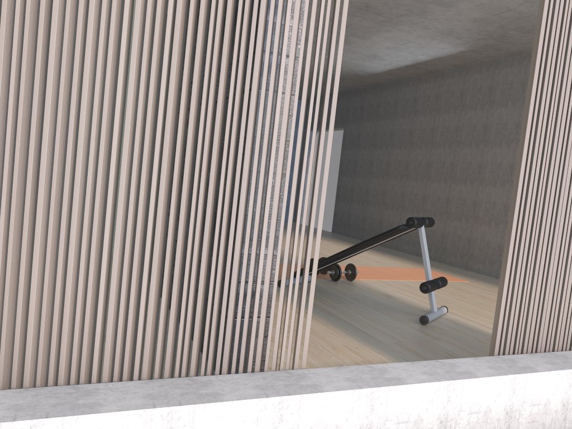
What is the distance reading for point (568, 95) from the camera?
217 cm

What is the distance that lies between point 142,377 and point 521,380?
1.43 meters

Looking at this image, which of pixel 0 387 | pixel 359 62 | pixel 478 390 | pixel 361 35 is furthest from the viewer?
pixel 359 62

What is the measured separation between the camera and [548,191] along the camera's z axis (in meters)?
2.19

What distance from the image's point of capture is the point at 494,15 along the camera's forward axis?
493 centimetres

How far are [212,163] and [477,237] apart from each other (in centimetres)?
562

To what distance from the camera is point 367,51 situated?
671cm

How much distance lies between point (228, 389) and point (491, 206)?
5552mm

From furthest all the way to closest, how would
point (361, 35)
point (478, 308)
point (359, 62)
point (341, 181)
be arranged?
1. point (341, 181)
2. point (359, 62)
3. point (361, 35)
4. point (478, 308)

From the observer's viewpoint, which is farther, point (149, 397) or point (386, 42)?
point (386, 42)

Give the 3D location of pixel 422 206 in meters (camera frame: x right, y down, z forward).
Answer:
(2.05, -0.11, 7.43)

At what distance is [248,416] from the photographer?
145 centimetres

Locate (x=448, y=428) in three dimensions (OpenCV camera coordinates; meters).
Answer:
(0.59, 0.78, 1.80)

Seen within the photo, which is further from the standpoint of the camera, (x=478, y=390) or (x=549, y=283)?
(x=549, y=283)

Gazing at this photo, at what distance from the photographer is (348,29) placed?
5857 mm

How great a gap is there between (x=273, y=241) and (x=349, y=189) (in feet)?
25.4

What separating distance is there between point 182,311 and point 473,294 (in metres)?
4.04

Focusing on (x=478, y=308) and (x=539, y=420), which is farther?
(x=478, y=308)

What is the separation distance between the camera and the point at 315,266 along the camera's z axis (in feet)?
5.68

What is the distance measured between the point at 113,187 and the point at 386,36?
5.27 m

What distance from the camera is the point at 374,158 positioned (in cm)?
864

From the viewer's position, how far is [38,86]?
1315mm

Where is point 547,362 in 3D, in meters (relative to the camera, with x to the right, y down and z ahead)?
(1.12, 0.63, 2.11)
